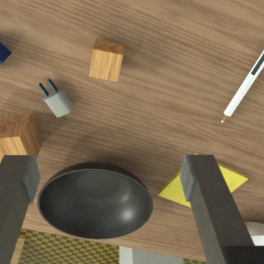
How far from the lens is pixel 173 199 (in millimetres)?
427

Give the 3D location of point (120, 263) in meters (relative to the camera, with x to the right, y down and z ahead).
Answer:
(-0.075, 0.866, 1.661)

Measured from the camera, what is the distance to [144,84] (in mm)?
301

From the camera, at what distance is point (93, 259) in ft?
6.581

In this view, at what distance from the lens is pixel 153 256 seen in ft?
5.129

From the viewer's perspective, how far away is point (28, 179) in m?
0.120

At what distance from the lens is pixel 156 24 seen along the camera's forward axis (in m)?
0.260

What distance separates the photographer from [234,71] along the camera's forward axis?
0.296 metres

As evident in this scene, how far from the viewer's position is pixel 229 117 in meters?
0.336

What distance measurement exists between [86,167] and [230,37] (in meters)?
0.224

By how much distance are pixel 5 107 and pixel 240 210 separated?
1.390ft

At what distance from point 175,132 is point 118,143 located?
0.081m

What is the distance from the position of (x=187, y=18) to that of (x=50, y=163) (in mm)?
268

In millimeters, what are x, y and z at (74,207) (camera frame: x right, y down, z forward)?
(-96, 127, 420)

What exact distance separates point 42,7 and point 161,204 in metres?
0.350

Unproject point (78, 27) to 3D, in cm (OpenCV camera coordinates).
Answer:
(-5.6, -10.8, 25.9)

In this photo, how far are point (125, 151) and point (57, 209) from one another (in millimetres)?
149

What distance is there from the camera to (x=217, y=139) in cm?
35.9
